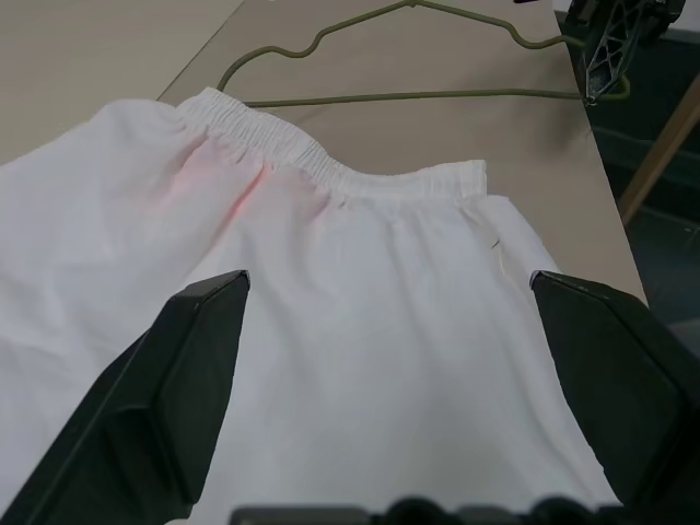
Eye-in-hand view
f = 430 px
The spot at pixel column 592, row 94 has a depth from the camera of 29.6cm.
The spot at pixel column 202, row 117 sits 33.4cm from the camera.
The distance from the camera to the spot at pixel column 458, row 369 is 21.7cm.
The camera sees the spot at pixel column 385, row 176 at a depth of 31.1cm.
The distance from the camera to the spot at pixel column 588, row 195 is 30.5cm.
